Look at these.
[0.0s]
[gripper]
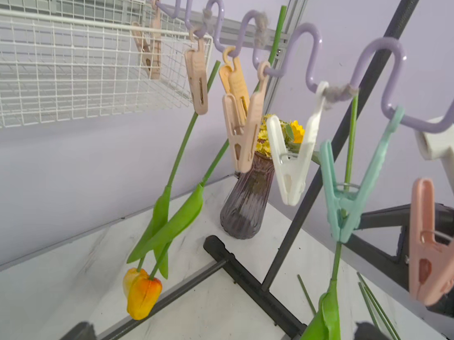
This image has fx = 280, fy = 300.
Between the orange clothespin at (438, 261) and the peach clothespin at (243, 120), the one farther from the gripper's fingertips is the peach clothespin.
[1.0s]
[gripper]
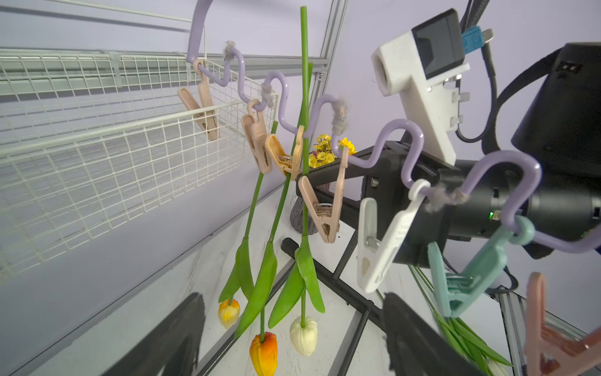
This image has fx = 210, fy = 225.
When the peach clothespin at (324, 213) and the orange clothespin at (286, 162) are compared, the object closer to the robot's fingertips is the peach clothespin.
